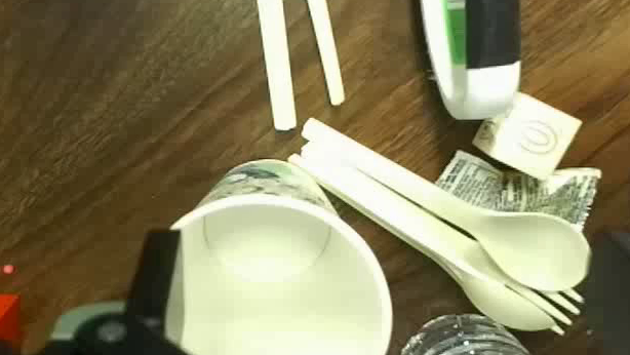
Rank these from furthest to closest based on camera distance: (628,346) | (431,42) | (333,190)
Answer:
1. (333,190)
2. (431,42)
3. (628,346)

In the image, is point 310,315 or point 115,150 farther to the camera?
point 115,150

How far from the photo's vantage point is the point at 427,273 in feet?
1.27

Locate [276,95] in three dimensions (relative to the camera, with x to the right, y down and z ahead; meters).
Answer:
(-0.018, -0.039, 0.354)

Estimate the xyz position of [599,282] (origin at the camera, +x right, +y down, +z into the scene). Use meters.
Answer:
(0.058, 0.021, 0.160)

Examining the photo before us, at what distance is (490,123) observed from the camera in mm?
358

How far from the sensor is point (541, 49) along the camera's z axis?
363 mm

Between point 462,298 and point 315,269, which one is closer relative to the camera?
point 315,269

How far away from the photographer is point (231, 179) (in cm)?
32.2

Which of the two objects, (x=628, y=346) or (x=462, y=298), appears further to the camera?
(x=462, y=298)

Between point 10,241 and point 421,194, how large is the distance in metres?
0.21

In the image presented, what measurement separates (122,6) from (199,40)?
0.04m

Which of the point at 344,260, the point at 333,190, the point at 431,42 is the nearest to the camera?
the point at 344,260

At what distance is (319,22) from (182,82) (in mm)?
71

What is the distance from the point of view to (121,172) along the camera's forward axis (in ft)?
1.20

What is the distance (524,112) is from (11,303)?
0.26 meters

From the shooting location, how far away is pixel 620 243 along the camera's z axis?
6.06 inches

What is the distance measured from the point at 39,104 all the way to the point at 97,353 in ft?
0.90

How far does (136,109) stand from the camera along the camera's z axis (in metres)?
0.36

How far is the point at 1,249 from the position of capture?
1.216ft

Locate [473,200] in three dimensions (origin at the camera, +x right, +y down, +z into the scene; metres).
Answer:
(0.077, 0.011, 0.376)

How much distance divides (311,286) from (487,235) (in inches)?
4.97

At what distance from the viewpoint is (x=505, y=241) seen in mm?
377
